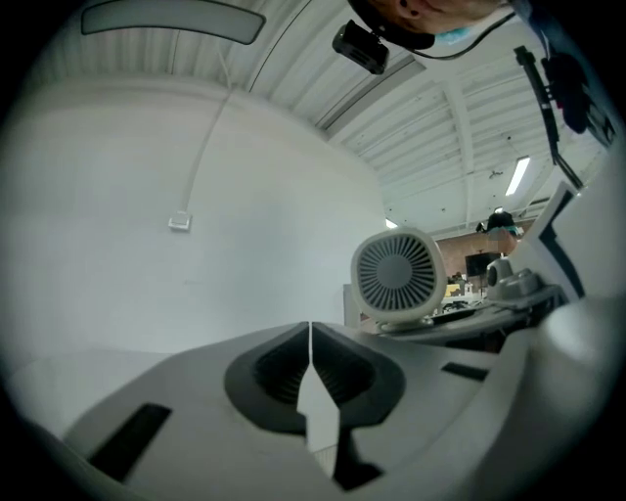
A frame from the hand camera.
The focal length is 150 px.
Seen from the camera, of point [369, 161] and point [233, 257] the further one is point [369, 161].
As the crow flies, point [233, 257] to point [435, 195] is 354.2 cm.
Measured from the camera, point [195, 152] is 54.9 cm away.
Seen from the camera, point [435, 195] lies at a depth of 238.1 cm.
The camera is separated from point [286, 169] by 89.3 cm.
